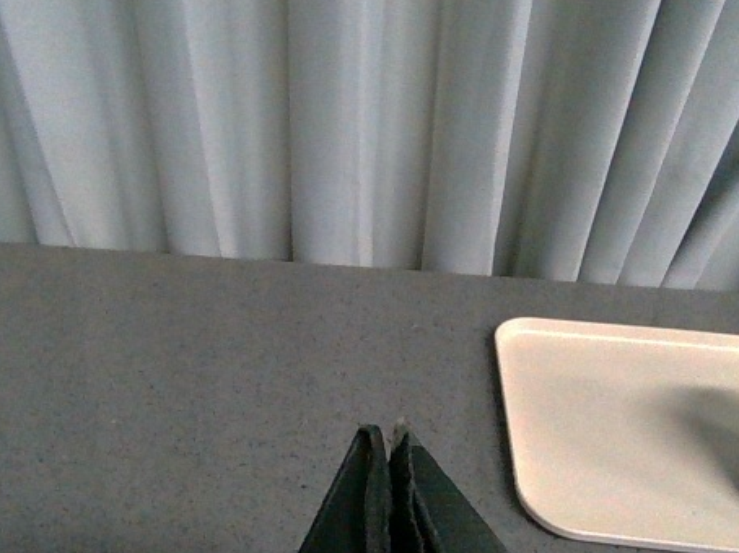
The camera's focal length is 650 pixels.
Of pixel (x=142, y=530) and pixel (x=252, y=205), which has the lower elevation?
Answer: pixel (x=142, y=530)
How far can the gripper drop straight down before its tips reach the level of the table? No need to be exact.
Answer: ~9 inches
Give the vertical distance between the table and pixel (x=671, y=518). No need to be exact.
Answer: ~0 inches
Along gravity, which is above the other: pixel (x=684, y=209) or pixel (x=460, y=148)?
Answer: pixel (x=460, y=148)
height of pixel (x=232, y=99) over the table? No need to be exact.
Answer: ~6 inches
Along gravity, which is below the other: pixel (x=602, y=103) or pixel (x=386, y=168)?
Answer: pixel (x=386, y=168)
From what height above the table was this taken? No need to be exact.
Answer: ~12 inches
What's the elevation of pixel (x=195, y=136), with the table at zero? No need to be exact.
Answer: ~5 inches
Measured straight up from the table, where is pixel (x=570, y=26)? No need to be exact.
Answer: ~9 inches
